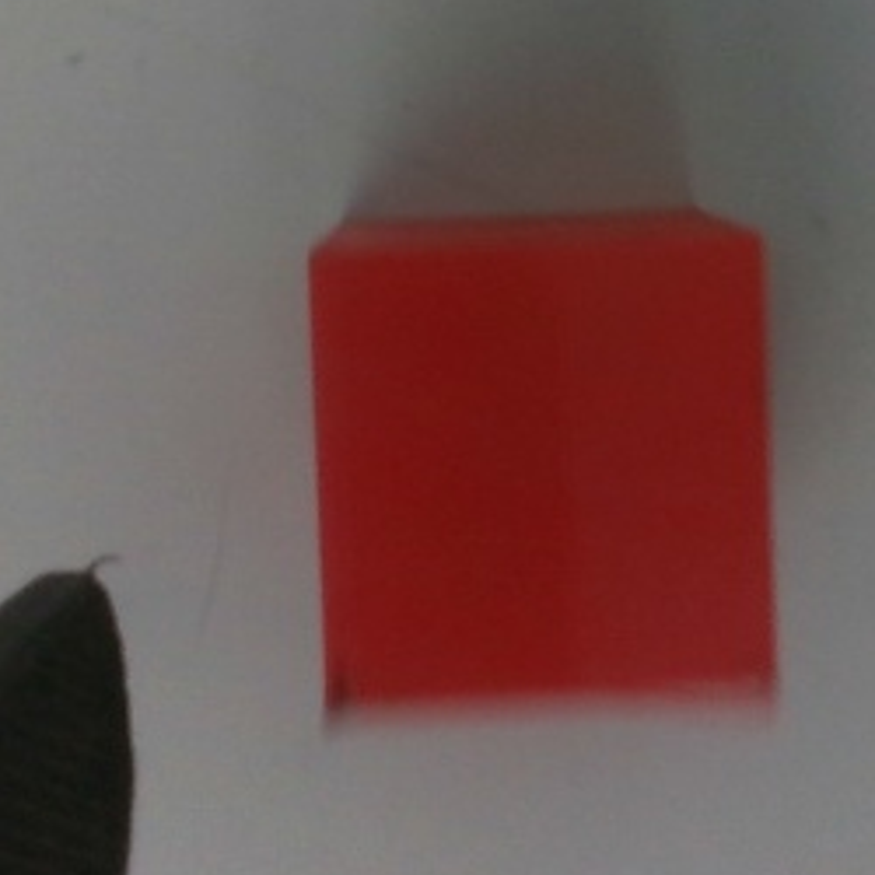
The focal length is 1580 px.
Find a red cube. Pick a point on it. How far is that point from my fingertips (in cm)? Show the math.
Where the fingertips would meet: at (620, 661), depth: about 11.9 cm
Red cube: at (540, 393), depth: about 16.2 cm
Forward = object depth - fingertip depth = 16.2 - 11.9 = 4.3 cm
Right of the fingertips: about -0.7 cm
Down from the fingertips: about -1.7 cm
Total distance = sqrt(forward^2 + right^2 + down^2) = sqrt(4.3^2 + (-0.7)^2 + (-1.7)^2) = 4.7 cm
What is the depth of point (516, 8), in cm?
21.0
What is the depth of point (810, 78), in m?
0.21
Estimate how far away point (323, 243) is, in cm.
19.9
